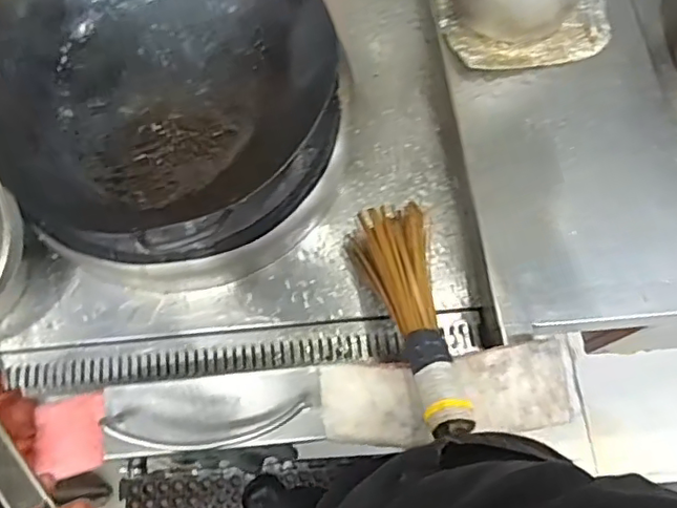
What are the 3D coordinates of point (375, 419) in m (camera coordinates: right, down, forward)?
(0.040, 0.183, 0.661)

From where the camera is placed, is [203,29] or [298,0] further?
[203,29]

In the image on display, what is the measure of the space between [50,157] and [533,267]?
0.62 metres

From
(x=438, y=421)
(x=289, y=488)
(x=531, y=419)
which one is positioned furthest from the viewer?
(x=289, y=488)

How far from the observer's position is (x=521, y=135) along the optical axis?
822 mm

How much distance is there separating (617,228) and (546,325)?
0.527 ft

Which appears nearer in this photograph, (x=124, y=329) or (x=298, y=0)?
(x=298, y=0)

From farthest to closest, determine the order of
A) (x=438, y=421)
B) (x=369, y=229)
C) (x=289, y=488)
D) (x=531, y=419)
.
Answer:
(x=289, y=488)
(x=369, y=229)
(x=531, y=419)
(x=438, y=421)

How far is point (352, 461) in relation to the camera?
4.590ft

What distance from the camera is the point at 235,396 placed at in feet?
2.31

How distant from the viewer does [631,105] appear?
84.5 cm

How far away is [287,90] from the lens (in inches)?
29.71

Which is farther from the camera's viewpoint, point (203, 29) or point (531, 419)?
point (203, 29)

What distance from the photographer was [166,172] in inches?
28.63

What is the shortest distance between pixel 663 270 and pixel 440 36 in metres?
0.44

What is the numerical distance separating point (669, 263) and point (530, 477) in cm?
53.1

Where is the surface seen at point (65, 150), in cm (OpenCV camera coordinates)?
(-34.2, -13.0, 72.3)

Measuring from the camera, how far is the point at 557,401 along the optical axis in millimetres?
683

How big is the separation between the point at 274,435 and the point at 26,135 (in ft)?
1.52

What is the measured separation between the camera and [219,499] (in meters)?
1.36

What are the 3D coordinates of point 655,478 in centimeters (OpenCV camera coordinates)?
(75.0, 53.2, 146.4)

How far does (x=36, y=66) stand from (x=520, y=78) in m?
0.65

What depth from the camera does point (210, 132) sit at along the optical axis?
0.76 meters
